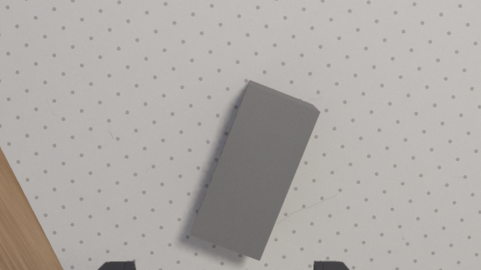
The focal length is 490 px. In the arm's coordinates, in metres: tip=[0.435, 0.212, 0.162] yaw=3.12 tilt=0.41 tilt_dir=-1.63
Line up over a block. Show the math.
Block: at (255, 170)
Where the gripper would land: (236, 179)
Offset right in the picture ≈ 0.008 m
Offset up in the picture ≈ 0.004 m
Picture right, in the arm's axes = (cos(yaw), sin(yaw)) = (cos(3.12), sin(3.12)) = (-1.000, 0.022)
Picture up, in the arm's axes = (-sin(yaw), cos(yaw)) = (-0.022, -1.000)
Move = offset right * picture right + offset up * picture up = 0.008 * (-1.000, 0.022) + 0.004 * (-0.022, -1.000) = (-0.008, -0.004) m
New position = tip + move = (0.435, 0.212) + (-0.008, -0.004) = (0.427, 0.208) m
Length of the move = sqrt((-0.008)^2 + (-0.004)^2) = 0.009 m
Lined up already (within 0.02 m)? 0.009 < 0.02, so yes
